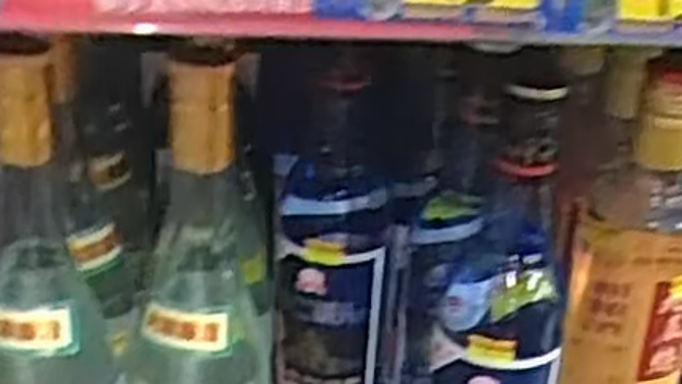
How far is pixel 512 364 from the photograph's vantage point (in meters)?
0.522

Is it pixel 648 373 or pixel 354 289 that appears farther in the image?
pixel 354 289

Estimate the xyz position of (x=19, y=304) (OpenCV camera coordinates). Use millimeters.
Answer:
(-147, 52, 516)

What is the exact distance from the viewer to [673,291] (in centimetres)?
51.8

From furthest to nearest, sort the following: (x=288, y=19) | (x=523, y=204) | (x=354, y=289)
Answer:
(x=354, y=289), (x=523, y=204), (x=288, y=19)

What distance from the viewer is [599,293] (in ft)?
1.945

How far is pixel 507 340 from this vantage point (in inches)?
20.46

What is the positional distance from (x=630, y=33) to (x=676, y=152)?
9.6cm

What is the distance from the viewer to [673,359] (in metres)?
0.538

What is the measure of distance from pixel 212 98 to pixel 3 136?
0.289 ft

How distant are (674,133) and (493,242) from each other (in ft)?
0.338

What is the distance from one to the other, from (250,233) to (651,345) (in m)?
0.232

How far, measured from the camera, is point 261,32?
40.7 cm

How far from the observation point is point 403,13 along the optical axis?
0.409 meters

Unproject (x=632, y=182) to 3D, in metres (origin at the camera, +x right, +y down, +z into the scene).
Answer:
(0.139, -0.005, 0.517)

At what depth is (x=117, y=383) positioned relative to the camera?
57.9cm

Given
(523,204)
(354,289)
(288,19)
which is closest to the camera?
(288,19)

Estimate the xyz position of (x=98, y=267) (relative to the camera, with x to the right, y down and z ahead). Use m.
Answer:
(-0.122, 0.039, 0.566)

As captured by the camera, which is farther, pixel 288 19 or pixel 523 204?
pixel 523 204

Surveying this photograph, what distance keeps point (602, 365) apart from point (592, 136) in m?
0.127

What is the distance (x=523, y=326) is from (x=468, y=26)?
0.595ft

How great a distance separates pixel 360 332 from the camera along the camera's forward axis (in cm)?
63.0
